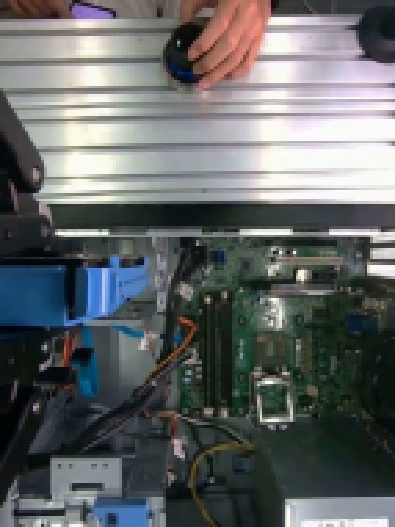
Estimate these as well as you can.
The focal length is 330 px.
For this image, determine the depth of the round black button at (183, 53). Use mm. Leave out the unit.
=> 392
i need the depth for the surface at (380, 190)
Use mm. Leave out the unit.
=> 449
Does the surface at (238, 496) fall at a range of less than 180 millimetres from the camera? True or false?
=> false
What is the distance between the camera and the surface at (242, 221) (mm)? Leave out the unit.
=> 267
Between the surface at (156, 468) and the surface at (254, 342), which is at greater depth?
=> surface at (254, 342)
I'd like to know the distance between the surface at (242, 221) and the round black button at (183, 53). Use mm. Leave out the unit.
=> 257
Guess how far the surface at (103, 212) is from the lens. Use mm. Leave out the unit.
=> 264
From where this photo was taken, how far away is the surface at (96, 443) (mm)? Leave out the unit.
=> 306
